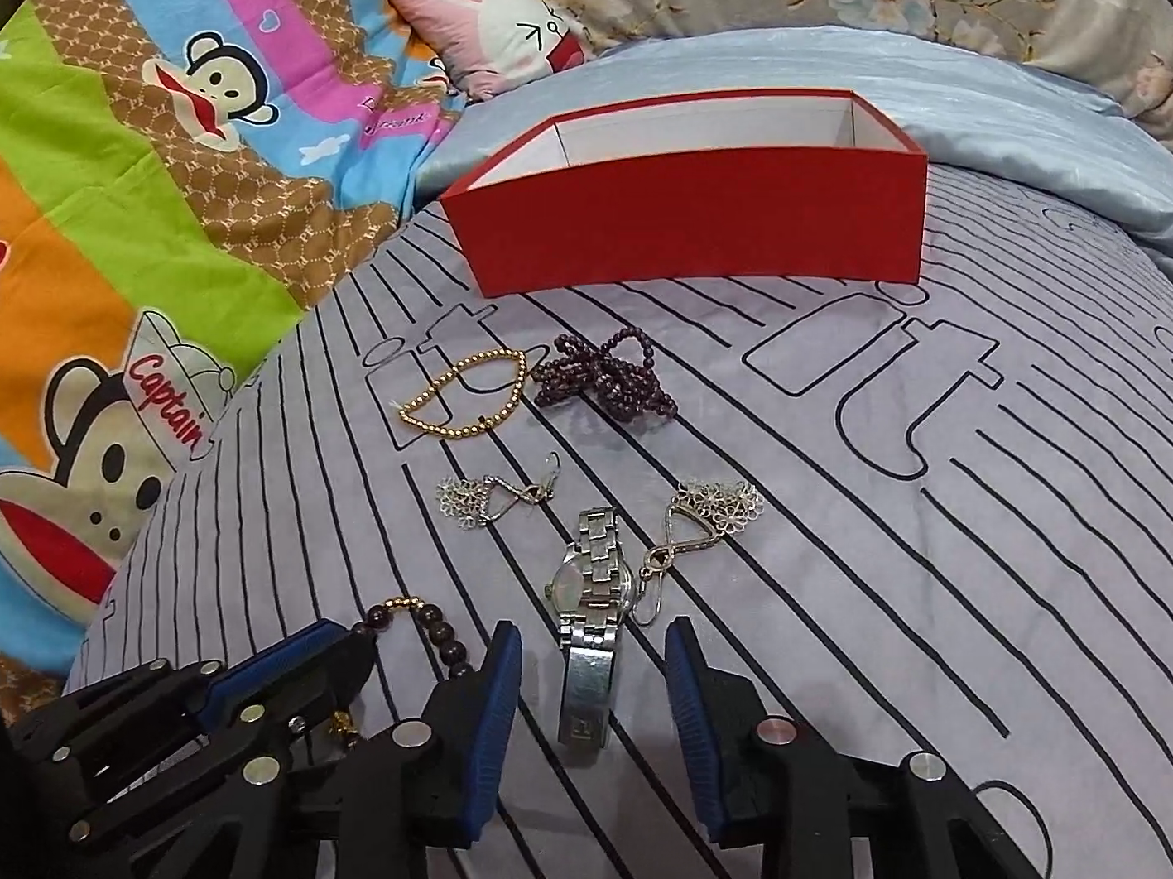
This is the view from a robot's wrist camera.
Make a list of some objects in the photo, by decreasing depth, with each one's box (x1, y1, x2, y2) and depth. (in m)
1. silver chain earring: [436, 453, 560, 529]; 0.178 m
2. dark brown beaded bracelet: [531, 326, 677, 423]; 0.176 m
3. red box: [441, 89, 928, 297]; 0.164 m
4. silver chain earring: [633, 480, 765, 627]; 0.149 m
5. dark brown beaded bracelet: [363, 596, 471, 678]; 0.143 m
6. silver wristwatch: [546, 507, 636, 748]; 0.135 m

